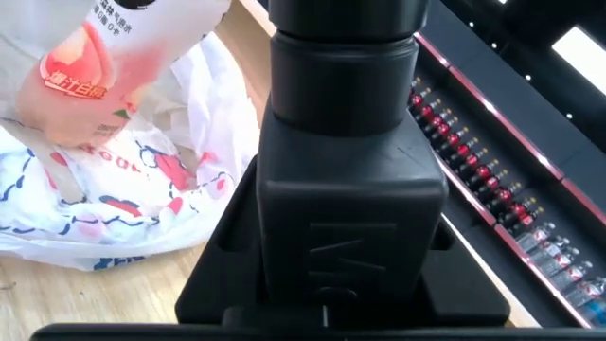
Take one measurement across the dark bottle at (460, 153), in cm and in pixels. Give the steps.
Physical size: about 19.7 cm
Edges: (450, 164), (476, 138)
Size in pixels = sqrt((476 - 450)^2 + (164 - 138)^2) = 37 px
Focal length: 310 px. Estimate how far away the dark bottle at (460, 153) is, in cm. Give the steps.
Distance = focal length * physical size / size in pixels = 310 * 19.7 / 37 = 165.1 cm
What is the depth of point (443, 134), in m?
1.712
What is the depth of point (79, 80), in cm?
19.8
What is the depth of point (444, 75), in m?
1.725
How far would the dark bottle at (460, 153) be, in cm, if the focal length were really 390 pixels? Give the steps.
Distance = focal length * physical size / size in pixels = 390 * 19.7 / 37 = 207.6 cm
